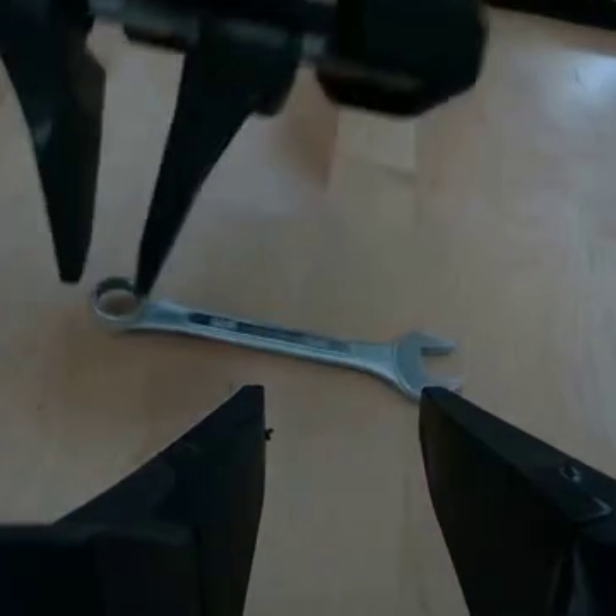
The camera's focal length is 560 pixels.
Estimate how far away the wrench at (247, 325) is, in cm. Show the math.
True span: about 13.1 cm
Edges: (94, 289), (424, 367)
Span in pixels = sqrt((424 - 94)^2 + (367 - 289)^2) = 339 px
Depth = focal length * true span / span in pixels = 560 * 13.1 / 339 = 21.6 cm
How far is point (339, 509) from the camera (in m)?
0.176
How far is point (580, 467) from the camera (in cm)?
7.2
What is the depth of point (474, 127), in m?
0.321
